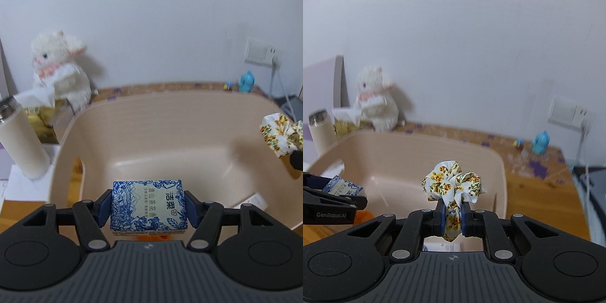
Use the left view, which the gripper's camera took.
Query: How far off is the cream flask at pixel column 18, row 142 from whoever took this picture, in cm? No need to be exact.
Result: That's 22 cm.
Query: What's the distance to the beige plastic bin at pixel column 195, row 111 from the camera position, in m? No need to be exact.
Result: Estimated at 0.25 m.
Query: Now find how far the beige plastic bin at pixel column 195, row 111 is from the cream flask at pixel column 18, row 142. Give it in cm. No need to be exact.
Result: They're about 28 cm apart.
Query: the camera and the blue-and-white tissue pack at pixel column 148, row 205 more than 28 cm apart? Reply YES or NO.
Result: NO
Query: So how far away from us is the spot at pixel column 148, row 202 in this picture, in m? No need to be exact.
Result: Estimated at 0.13 m.
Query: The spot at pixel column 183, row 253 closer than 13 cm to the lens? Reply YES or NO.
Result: YES
